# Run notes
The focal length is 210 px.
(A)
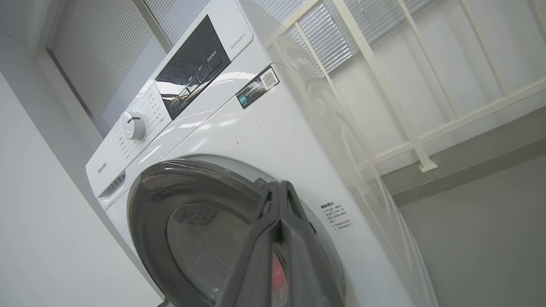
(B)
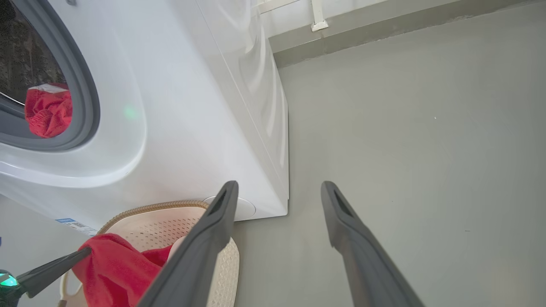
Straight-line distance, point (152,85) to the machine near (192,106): 46 mm.
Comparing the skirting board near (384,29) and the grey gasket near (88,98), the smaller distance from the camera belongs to the grey gasket.
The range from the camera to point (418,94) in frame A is 1015 mm.
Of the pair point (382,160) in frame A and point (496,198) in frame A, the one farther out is point (382,160) in frame A.
